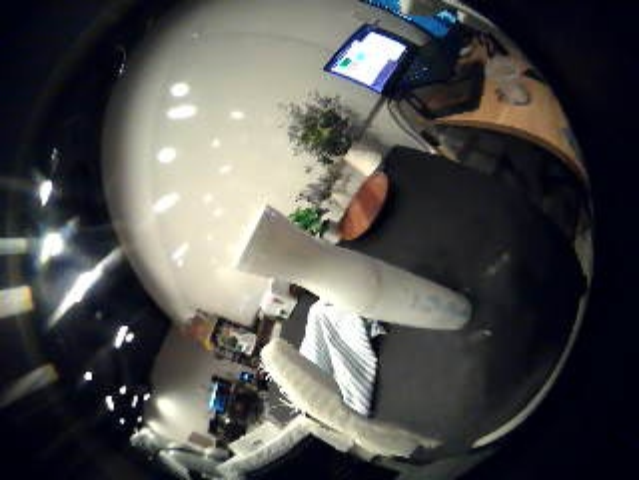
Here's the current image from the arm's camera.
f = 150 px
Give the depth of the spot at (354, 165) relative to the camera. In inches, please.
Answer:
~21.2 in
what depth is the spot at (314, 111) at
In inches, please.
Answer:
~17.1 in
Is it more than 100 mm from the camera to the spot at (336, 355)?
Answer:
yes
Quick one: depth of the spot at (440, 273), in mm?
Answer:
~196 mm
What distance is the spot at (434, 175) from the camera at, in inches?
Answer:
~11.0 in
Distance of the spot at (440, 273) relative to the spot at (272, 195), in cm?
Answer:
~78.3 cm
